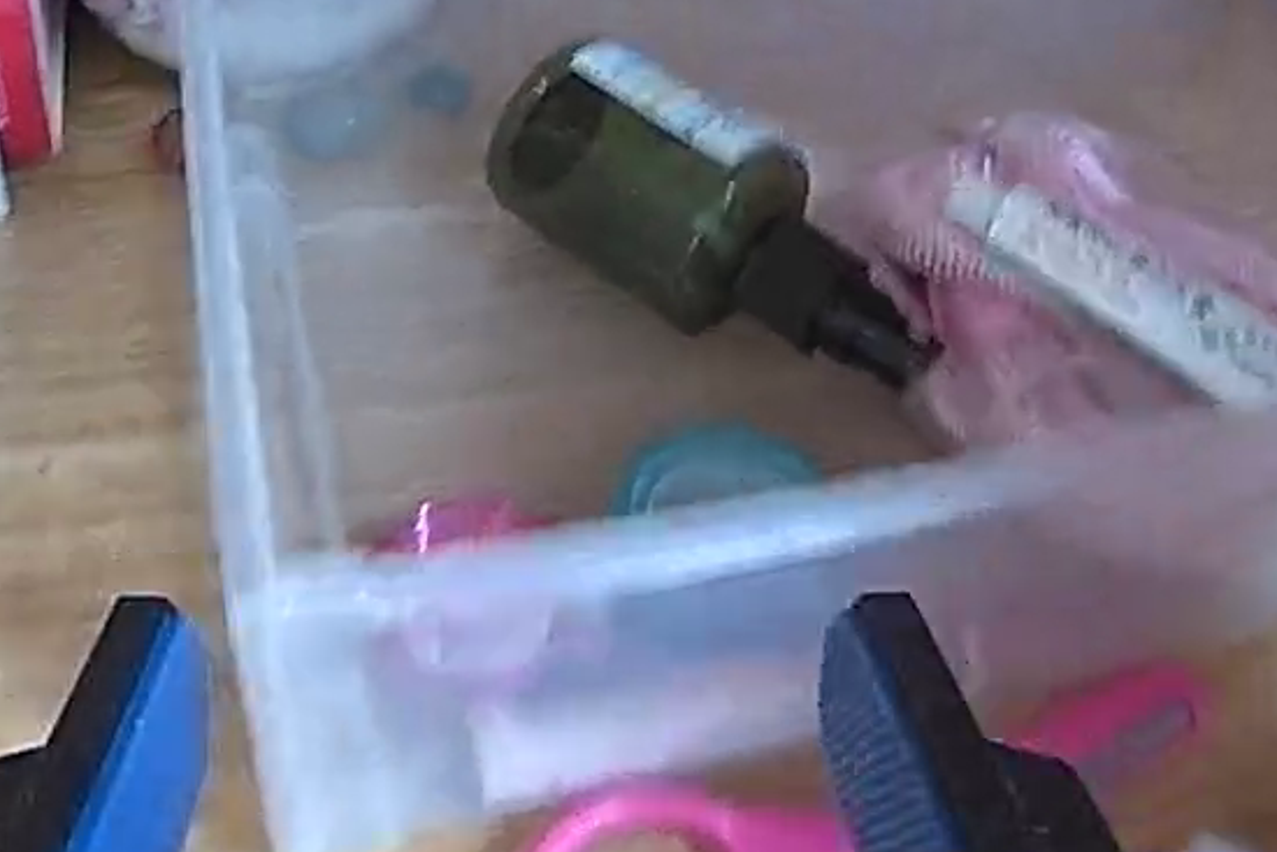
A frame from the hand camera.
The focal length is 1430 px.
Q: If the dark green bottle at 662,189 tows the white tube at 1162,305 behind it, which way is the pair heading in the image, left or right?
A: left
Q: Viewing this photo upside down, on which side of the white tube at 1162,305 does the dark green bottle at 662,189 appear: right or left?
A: right
